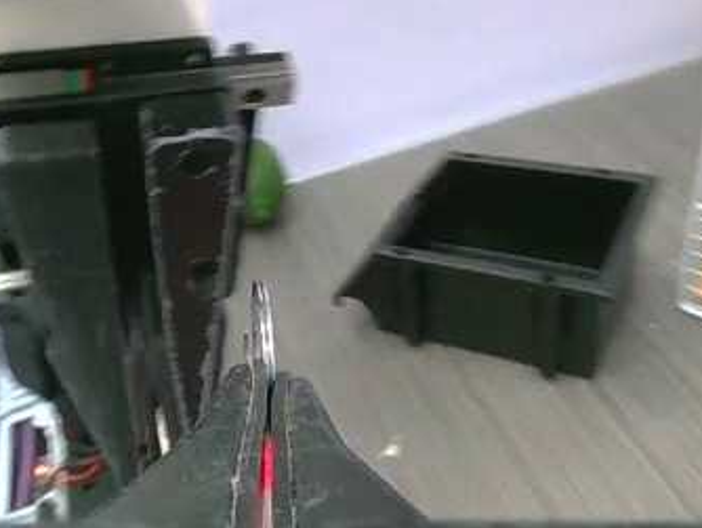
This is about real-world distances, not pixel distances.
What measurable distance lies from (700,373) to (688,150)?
24.5 cm

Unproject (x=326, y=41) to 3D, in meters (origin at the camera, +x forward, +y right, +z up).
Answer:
(0.724, -0.022, 0.193)

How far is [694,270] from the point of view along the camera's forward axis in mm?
547

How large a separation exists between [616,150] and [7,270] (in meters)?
0.56

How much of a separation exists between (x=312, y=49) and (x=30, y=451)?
40.9 centimetres

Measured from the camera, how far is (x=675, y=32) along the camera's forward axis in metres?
0.83

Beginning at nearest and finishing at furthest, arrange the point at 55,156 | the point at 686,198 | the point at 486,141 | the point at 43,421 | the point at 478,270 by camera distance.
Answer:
1. the point at 55,156
2. the point at 478,270
3. the point at 43,421
4. the point at 686,198
5. the point at 486,141

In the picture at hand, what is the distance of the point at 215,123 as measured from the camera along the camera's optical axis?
0.583 feet

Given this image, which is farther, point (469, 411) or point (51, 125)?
point (469, 411)

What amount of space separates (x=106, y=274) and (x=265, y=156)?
0.49 meters

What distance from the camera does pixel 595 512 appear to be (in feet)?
1.41

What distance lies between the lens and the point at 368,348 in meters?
0.55

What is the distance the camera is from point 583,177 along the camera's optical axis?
538 mm

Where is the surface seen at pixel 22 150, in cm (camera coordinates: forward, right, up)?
(16.5, -6.8, 2.3)

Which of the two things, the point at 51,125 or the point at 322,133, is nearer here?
the point at 51,125

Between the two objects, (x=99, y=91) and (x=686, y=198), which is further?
(x=686, y=198)

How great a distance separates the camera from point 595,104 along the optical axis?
2.469 ft

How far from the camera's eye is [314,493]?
8.9 cm

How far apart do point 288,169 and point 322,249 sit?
0.13m

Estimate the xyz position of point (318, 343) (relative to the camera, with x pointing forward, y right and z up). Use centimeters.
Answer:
(56.2, -2.3, -5.5)

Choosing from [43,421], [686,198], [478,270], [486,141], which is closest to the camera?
[478,270]

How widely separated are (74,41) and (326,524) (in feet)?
0.44

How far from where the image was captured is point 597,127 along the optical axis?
2.376 feet
